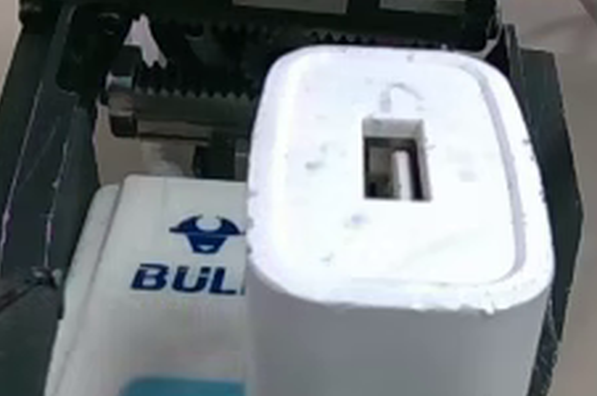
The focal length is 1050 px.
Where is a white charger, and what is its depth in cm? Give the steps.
Position in the image: (400, 225)
Endpoints: (250, 357), (533, 364)
Apparent span = √((533 − 250)² + (364 − 357)²) = 283 px
True span ≈ 2.3 cm
Distance = focal length × true span / apparent span = 1050 × 2.3 / 283 = 8.5 cm
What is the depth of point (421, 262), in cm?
8.1
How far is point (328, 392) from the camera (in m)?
0.082
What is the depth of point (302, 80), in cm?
10.1
